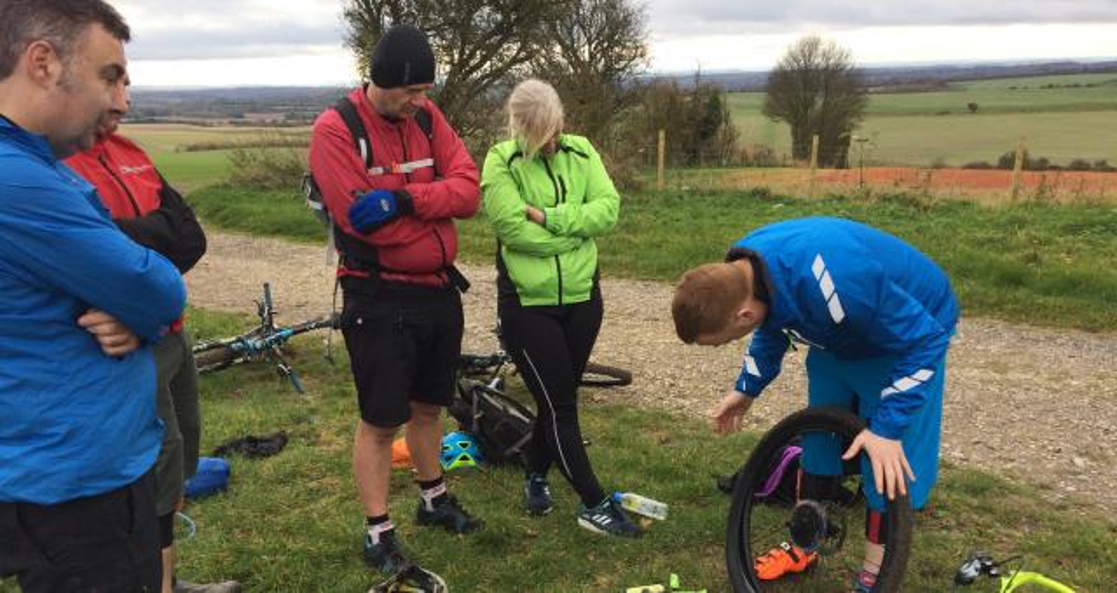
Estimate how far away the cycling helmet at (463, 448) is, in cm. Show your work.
Edge pixels: (441, 454), (480, 454)
Real size ≈ 23.5 cm
Size in pixels = 480 - 441 = 39 px
Focal length ≈ 840 px
Distance from the camera = focal length * real size / size in pixels = 840 * 23.5 / 39 = 506.2 cm
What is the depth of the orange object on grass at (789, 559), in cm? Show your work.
Edge pixels: (755, 572), (818, 553)
Real size ≈ 28.8 cm
Size in pixels = sqrt((818 - 755)^2 + (572 - 553)^2) = 66 px
Distance from the camera = focal length * real size / size in pixels = 840 * 28.8 / 66 = 366.5 cm
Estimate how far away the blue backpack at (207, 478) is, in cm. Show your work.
Edge pixels: (186, 481), (230, 481)
Real size ≈ 23.7 cm
Size in pixels = 230 - 186 = 44 px
Distance from the camera = focal length * real size / size in pixels = 840 * 23.7 / 44 = 452.5 cm
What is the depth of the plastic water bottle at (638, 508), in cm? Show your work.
Edge pixels: (613, 496), (668, 514)
Real size ≈ 28.5 cm
Size in pixels = sqrt((668 - 613)^2 + (514 - 496)^2) = 58 px
Distance from the camera = focal length * real size / size in pixels = 840 * 28.5 / 58 = 412.8 cm
